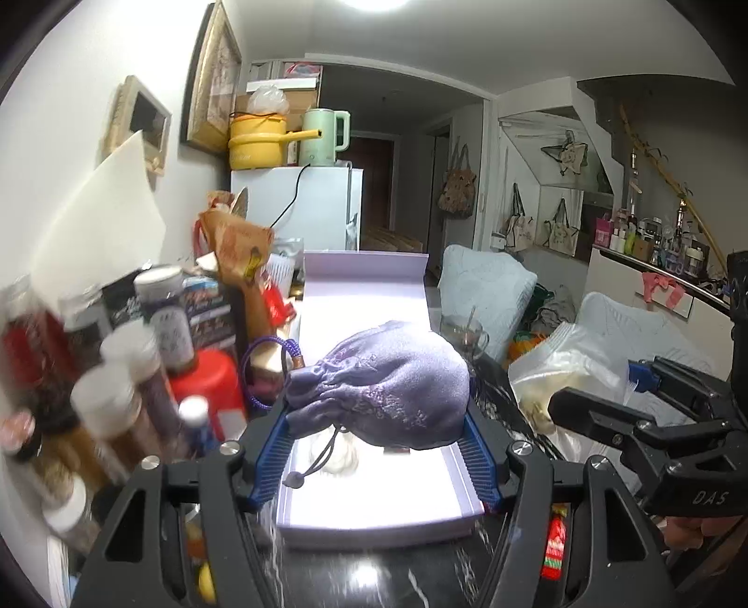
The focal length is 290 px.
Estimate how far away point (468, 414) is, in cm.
9.4
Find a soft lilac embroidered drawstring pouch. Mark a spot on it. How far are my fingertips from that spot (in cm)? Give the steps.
Where the fingertips would meet: pixel (371, 391), depth ≈ 13.1 cm
Soft lilac embroidered drawstring pouch: pixel (393, 383), depth ≈ 9.1 cm
Forward = object depth − fingertip depth = 9.1 − 13.1 = -4.0 cm
Right of the fingertips ≈ 0.7 cm
Down from the fingertips ≈ -1.3 cm
Straight-line distance = √(forward² + right² + down²) = √((-4.0)² + 0.7² + (-1.3)²) = 4.3 cm
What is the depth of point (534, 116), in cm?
164.7
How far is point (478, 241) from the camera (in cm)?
199.4
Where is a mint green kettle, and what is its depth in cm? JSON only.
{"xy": [318, 153], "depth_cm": 95.1}
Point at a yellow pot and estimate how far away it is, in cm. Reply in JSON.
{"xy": [258, 138], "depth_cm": 80.6}
